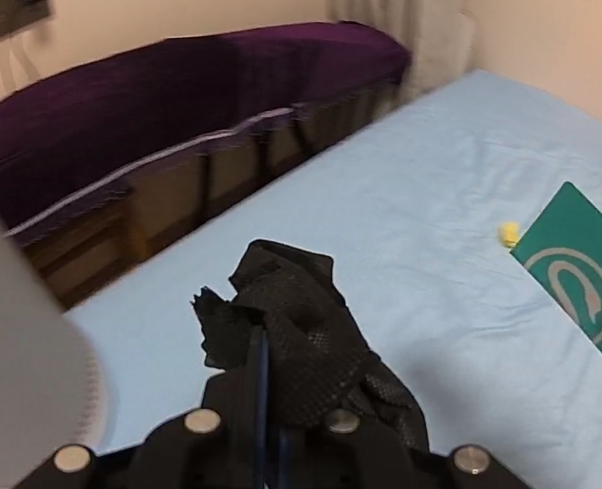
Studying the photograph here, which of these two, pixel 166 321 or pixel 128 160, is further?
pixel 128 160

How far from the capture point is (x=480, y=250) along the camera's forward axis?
0.59m

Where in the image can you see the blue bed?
(440, 216)

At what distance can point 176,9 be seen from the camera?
34.32 inches

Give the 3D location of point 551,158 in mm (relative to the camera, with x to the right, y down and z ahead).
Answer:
(547, -182, 778)

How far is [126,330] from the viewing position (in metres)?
0.50

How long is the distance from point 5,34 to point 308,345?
2.933ft

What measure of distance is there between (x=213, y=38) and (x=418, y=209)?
566 mm

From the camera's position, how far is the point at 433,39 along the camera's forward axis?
1058 millimetres

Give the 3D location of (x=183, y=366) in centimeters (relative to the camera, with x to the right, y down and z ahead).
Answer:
(-13.8, 14.6, 46.8)

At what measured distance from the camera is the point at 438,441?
398 mm

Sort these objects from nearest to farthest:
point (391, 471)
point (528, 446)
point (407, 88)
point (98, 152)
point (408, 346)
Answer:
point (391, 471) → point (528, 446) → point (408, 346) → point (98, 152) → point (407, 88)

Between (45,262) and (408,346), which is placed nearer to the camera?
(408,346)

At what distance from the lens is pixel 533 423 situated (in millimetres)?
401

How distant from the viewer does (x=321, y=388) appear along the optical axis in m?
0.10

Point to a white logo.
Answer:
(590, 270)

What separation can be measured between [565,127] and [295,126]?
708mm

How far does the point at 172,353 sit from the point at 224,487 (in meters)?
0.45

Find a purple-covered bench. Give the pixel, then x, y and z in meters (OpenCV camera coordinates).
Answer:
[168, 100], at (-0.238, -0.262, 0.701)

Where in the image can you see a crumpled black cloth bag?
(304, 318)

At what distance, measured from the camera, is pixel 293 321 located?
0.13 meters
